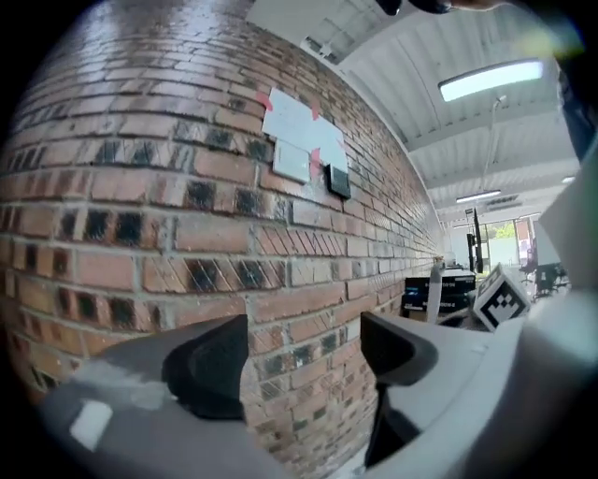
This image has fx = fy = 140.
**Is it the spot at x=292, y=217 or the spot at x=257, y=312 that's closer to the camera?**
spot at x=257, y=312

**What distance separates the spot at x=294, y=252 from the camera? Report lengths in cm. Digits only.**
28.0

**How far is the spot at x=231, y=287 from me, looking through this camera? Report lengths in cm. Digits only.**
20.3

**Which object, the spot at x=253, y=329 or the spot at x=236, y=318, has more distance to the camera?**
spot at x=253, y=329

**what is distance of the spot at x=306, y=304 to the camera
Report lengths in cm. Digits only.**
28.2

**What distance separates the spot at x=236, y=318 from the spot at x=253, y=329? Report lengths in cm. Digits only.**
17.4

